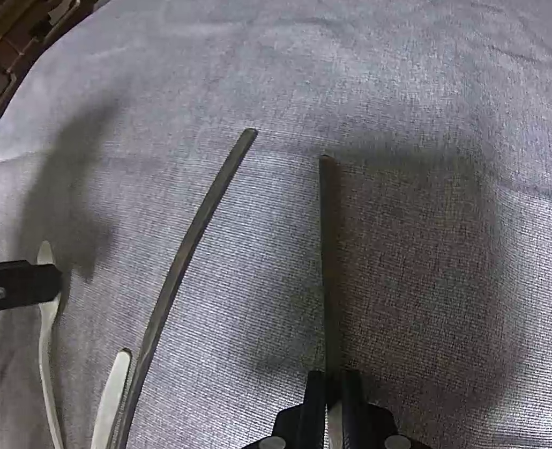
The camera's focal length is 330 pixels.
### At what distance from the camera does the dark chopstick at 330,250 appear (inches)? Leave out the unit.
5.9

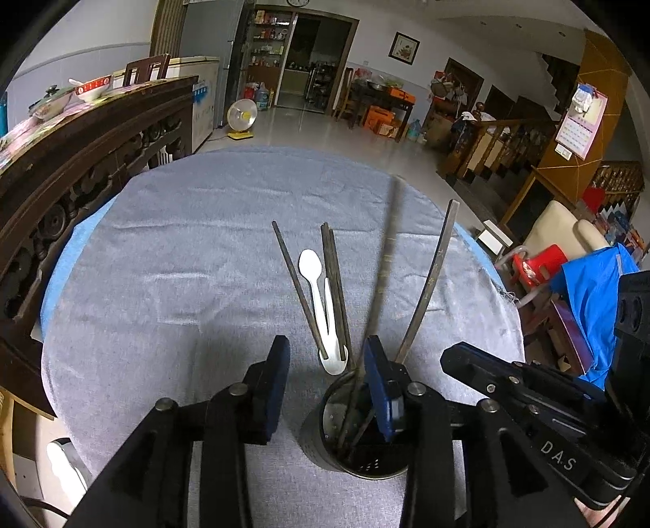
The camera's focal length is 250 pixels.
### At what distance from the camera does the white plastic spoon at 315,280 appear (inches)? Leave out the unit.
13.4

